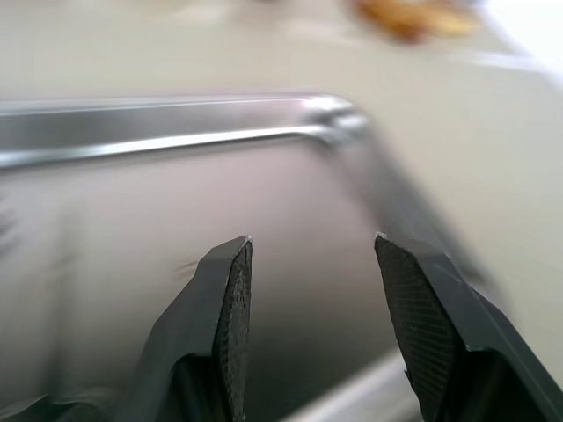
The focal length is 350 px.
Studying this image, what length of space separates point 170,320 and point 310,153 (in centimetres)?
22.6

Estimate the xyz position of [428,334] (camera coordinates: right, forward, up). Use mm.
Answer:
(29, 68, -25)

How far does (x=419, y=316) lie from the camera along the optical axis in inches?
2.85

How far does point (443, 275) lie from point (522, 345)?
0.017m

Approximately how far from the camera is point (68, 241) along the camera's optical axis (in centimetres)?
17.4

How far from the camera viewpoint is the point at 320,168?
0.269 meters

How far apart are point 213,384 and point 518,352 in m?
0.052

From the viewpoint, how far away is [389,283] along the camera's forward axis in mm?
93

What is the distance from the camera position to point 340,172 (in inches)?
10.70

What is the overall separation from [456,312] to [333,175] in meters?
0.211

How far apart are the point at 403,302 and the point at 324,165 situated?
198 millimetres

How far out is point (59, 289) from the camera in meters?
0.159

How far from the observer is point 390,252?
9.2 centimetres

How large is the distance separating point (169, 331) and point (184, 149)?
0.193 m

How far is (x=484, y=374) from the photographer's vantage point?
58mm

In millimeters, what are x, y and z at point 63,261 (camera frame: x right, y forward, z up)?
(-108, 167, -26)

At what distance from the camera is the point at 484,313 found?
0.205 ft

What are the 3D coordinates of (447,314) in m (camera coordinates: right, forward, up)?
(0.030, 0.062, -0.019)
